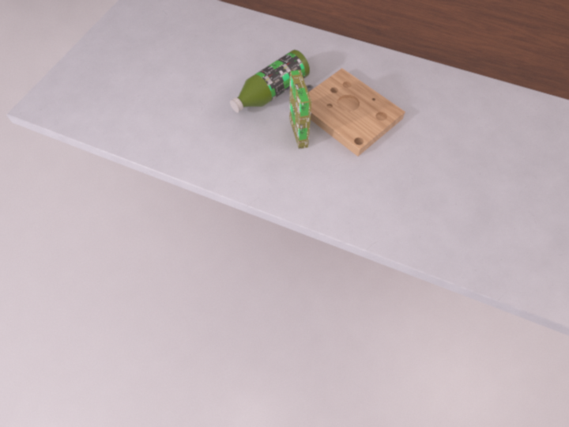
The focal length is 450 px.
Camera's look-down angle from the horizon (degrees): 60
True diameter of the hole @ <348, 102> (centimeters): 5.0
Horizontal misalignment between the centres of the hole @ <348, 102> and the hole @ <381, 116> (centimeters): 8.0
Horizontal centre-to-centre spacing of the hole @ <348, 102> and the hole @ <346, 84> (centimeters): 5.6
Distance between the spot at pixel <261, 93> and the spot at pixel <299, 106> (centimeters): 14.3
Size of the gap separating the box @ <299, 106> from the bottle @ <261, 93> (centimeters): 5.2
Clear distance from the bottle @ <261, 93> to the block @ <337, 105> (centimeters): 3.8
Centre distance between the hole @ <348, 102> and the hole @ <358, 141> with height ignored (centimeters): 10.9
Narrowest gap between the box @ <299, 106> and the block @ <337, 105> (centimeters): 1.5
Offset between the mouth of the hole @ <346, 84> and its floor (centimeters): 0.8
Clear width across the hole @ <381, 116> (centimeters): 2.5
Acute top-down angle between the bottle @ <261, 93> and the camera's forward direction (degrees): 47
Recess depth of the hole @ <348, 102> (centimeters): 0.9
